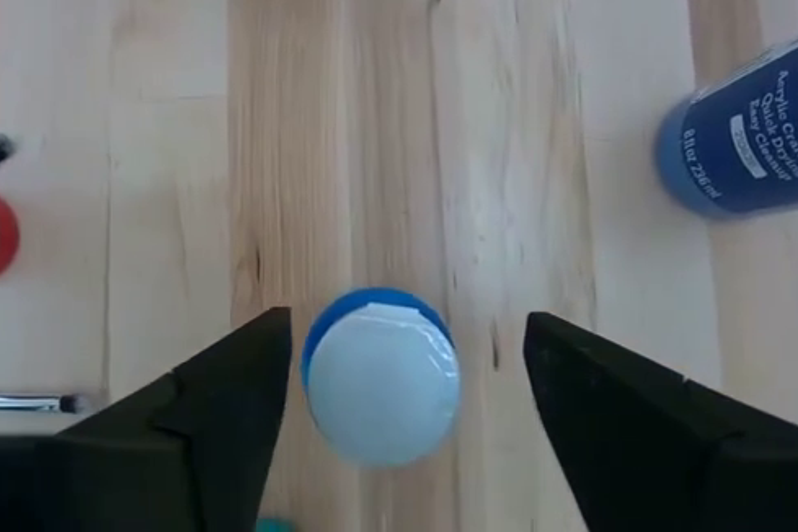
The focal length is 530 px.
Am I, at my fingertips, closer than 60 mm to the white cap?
Yes
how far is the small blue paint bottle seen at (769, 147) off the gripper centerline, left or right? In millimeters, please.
100 mm right
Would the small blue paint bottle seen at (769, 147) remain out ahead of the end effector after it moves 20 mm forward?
Yes
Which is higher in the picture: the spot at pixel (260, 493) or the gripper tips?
The gripper tips
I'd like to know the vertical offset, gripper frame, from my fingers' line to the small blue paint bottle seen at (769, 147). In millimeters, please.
29 mm up
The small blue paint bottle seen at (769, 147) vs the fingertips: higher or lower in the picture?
Higher
